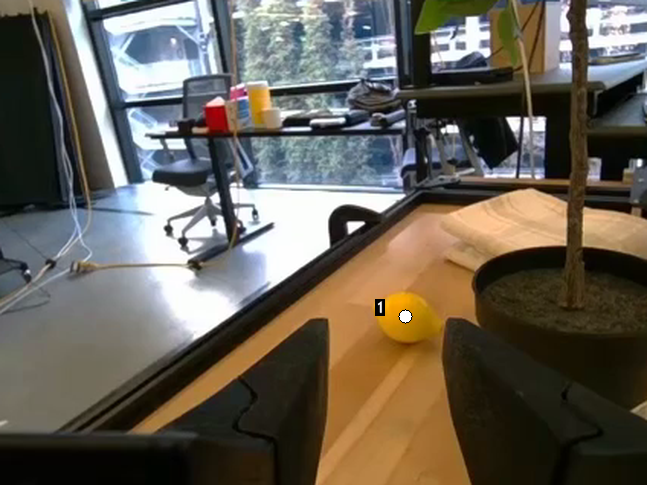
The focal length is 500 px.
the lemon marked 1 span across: 4.7 centimeters
